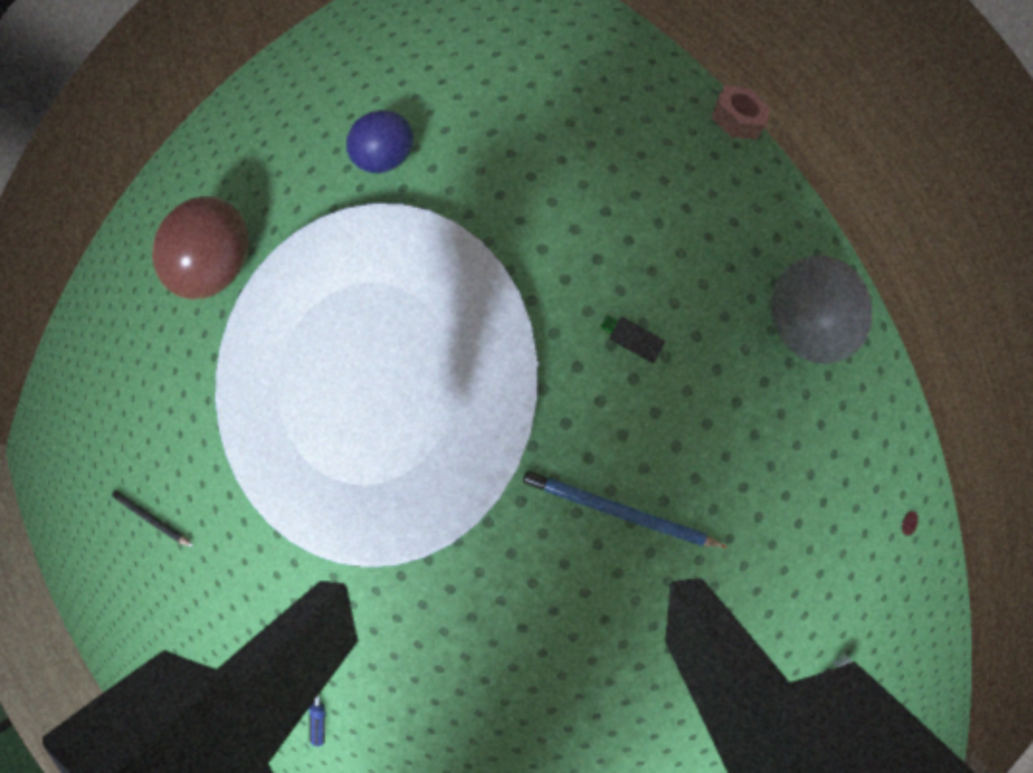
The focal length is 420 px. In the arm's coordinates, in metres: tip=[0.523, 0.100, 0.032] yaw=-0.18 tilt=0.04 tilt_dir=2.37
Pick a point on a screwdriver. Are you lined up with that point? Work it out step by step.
Screwdriver: pixel (316, 723)
Where the gripper would land: (528, 525)
Error right in the picture ≈ -0.159 m
Error up in the picture ≈ -0.157 m
Picture right, in the arm's axes = (cos(yaw), sin(yaw)) = (cos(-0.18), sin(-0.18)) = (0.984, -0.179)
Picture up, in the arm's axes = (-sin(yaw), cos(yaw)) = (0.179, 0.984)
Move = error right × picture right + error up × picture up = -0.159 × (0.984, -0.179) + (-0.157) × (0.179, 0.984) = (-0.185, -0.126) m
Target = tip + move = (0.523, 0.100) + (-0.185, -0.126) = (0.338, -0.026) m
Length of the move = √((-0.185)² + (-0.126)²) = 0.224 m
Lined up (within 0.02 m)? 0.224 ≥ 0.02, so no
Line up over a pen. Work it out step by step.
Pen: pixel (618, 510)
Where the gripper would land: (528, 525)
Error right in the picture ≈ 0.046 m
Error up in the picture ≈ 0.008 m
Picture right, in the arm's axes = (cos(yaw), sin(yaw)) = (cos(-0.18), sin(-0.18)) = (0.984, -0.179)
Picture up, in the arm's axes = (-sin(yaw), cos(yaw)) = (0.179, 0.984)
Move = error right × picture right + error up × picture up = 0.046 × (0.984, -0.179) + 0.008 × (0.179, 0.984) = (0.047, 0.000) m
Target = tip + move = (0.523, 0.100) + (0.047, 0.000) = (0.570, 0.100) m
Length of the move = √(0.047² + 0.000²) = 0.047 m
Lined up to begin with (within 0.02 m)? 0.047 ≥ 0.02, so no
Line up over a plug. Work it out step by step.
Plug: pixel (633, 337)
Where the gripper would land: (528, 525)
Error right in the picture ≈ 0.057 m
Error up in the picture ≈ 0.096 m
Picture right, in the arm's axes = (cos(yaw), sin(yaw)) = (cos(-0.18), sin(-0.18)) = (0.984, -0.179)
Picture up, in the arm's axes = (-sin(yaw), cos(yaw)) = (0.179, 0.984)
Move = error right × picture right + error up × picture up = 0.057 × (0.984, -0.179) + 0.096 × (0.179, 0.984) = (0.073, 0.084) m
Target = tip + move = (0.523, 0.100) + (0.073, 0.084) = (0.596, 0.184) m
Length of the move = √(0.073² + 0.084²) = 0.111 m
Lined up to begin with (within 0.02 m)? 0.111 ≥ 0.02, so no
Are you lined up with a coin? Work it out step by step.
Coin: pixel (910, 523)
Where the gripper would land: (528, 525)
Error right in the picture ≈ 0.264 m
Error up in the picture ≈ -0.022 m
Picture right, in the arm's axes = (cos(yaw), sin(yaw)) = (cos(-0.18), sin(-0.18)) = (0.984, -0.179)
Picture up, in the arm's axes = (-sin(yaw), cos(yaw)) = (0.179, 0.984)
Move = error right × picture right + error up × picture up = 0.264 × (0.984, -0.179) + (-0.022) × (0.179, 0.984) = (0.256, -0.069) m
Target = tip + move = (0.523, 0.100) + (0.256, -0.069) = (0.779, 0.031) m
Length of the move = √(0.256² + (-0.069)²) = 0.265 m
Lined up (within 0.02 m)? 0.265 ≥ 0.02, so no
